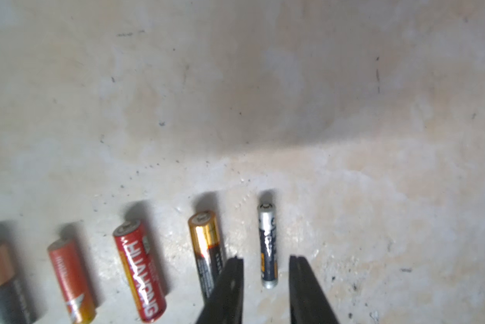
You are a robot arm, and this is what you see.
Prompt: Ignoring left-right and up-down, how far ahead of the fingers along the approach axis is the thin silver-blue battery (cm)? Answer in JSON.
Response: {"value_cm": 3.5}

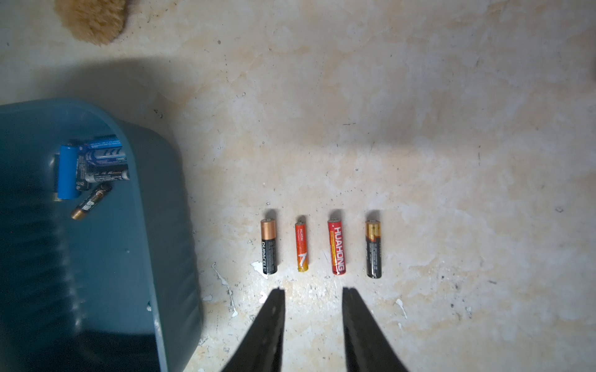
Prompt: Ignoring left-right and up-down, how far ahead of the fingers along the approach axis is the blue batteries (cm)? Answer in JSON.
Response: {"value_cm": 12.4}

